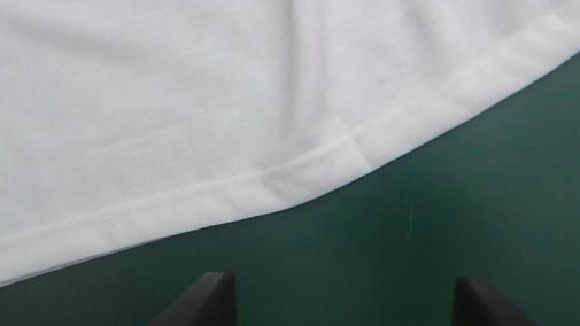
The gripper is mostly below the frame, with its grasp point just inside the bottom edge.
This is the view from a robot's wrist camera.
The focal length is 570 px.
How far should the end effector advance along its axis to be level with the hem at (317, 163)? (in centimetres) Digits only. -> 13.4
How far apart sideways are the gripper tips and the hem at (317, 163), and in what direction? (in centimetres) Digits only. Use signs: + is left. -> 1.1
